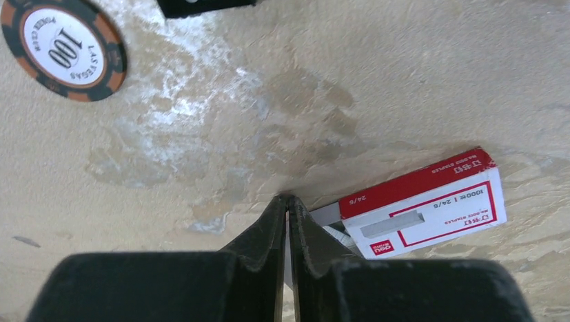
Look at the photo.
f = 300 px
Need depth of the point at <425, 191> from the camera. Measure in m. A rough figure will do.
Approx. 0.13 meters

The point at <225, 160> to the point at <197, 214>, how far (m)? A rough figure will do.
Approx. 0.04 meters

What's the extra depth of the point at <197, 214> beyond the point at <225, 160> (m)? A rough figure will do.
Approx. 0.02 meters

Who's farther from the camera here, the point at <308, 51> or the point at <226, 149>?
The point at <226, 149>

